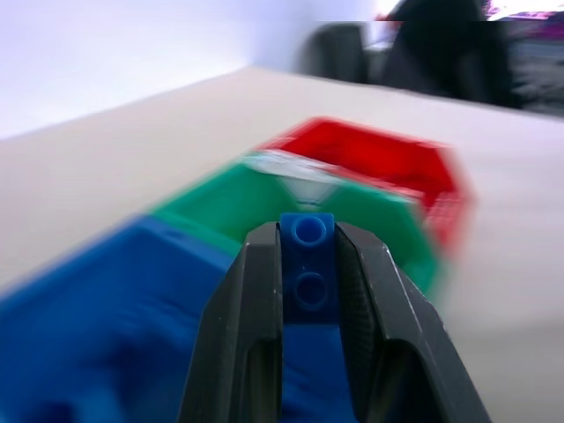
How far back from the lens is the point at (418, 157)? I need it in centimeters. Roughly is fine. 35
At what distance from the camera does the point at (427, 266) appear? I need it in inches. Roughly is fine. 9
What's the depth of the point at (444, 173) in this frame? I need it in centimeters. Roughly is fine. 34
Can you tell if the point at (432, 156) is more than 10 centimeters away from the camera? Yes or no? Yes
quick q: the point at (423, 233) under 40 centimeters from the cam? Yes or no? Yes
